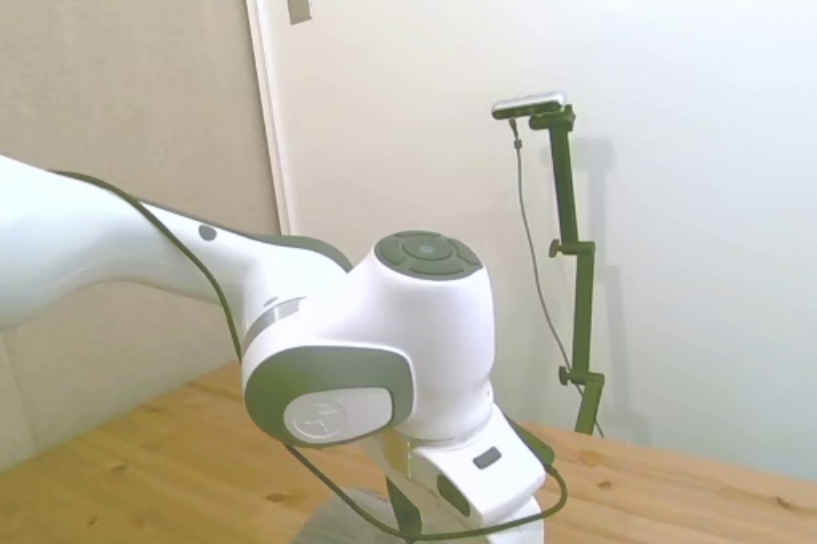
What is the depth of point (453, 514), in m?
0.485
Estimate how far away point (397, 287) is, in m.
0.385
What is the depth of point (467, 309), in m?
0.391
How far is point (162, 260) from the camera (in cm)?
45.7
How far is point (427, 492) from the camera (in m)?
0.509
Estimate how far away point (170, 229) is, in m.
0.450
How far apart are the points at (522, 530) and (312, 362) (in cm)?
19.5
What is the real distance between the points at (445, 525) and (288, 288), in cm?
23.3
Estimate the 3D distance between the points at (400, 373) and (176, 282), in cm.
18.7
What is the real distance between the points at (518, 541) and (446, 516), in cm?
7.2
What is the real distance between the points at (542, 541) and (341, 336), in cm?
21.5
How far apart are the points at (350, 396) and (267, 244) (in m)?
0.156
